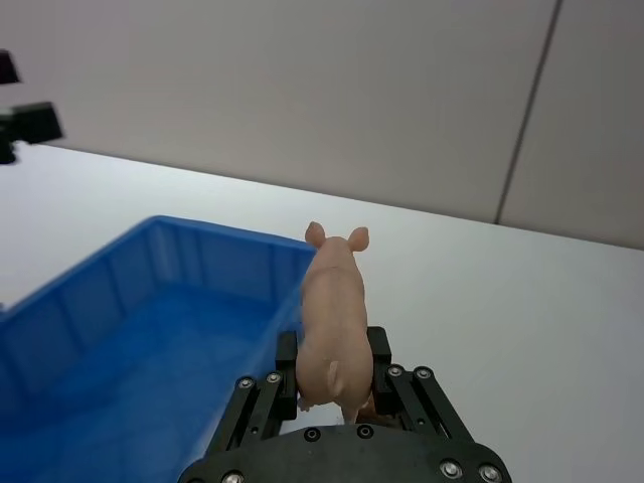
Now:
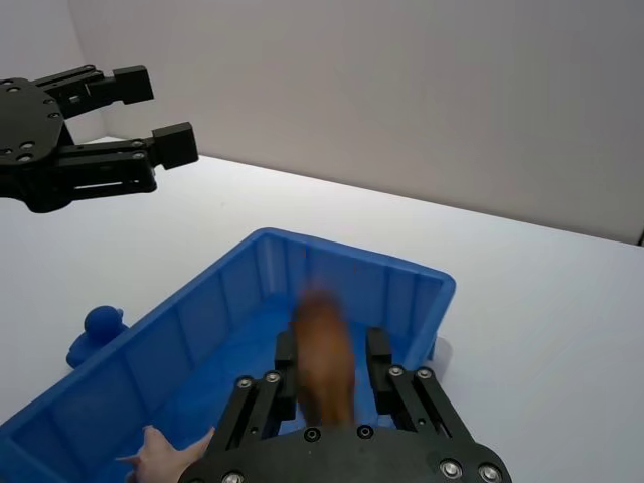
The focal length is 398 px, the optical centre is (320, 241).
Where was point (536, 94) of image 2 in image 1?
[405, 94]
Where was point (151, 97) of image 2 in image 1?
[16, 80]
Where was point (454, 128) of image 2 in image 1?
[340, 125]
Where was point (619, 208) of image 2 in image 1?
[477, 193]
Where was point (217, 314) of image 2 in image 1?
[107, 299]
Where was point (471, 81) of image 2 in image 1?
[351, 82]
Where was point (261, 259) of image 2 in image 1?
[153, 246]
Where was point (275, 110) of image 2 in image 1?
[173, 108]
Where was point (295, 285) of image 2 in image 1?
[189, 270]
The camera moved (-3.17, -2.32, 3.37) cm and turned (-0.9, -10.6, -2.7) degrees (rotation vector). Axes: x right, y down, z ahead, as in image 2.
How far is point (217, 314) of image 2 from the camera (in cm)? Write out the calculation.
Match in image 1: (107, 299)
Lens distortion: small
Without the rotation = (107, 299) rotated by (0.9, 10.6, 2.7) degrees = (192, 281)
Parallax in y = 281 - 314 = -33 px
Pixels from centre = 281 - 241 = 40 px
Depth = (focal length * move down - pixels from centre * move ahead) / parallax = (398 * (-2.32) - 40 * 3.37) / (-33) = (-923.36 - 134.8) / (-33) = -1058.16 / (-33) = 32.1 cm
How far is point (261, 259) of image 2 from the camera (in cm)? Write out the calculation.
Match in image 1: (153, 246)
Lens distortion: small
Without the rotation = (153, 246) rotated by (0.9, 10.6, 2.7) degrees = (234, 234)
Parallax in x = 234 - 261 = -27 px
Pixels from centre = 234 - 320 = -86 px
Depth = (focal length * move right - pixels from centre * move ahead) / parallax = (398 * (-3.17) - (-86) * 3.37) / (-27) = (-1261.66 - (-289.82)) / (-27) = -971.84 / (-27) = 36.0 cm
